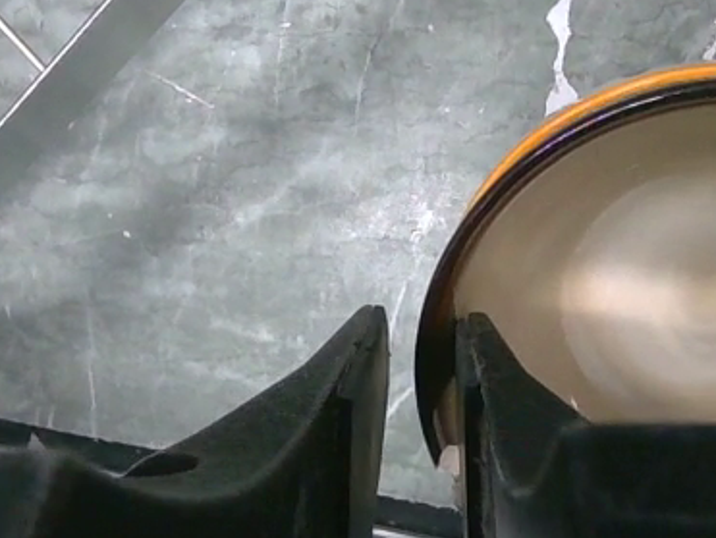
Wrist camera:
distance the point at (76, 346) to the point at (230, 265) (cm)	7
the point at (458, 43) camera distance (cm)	19
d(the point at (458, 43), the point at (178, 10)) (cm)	8
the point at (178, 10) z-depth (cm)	21
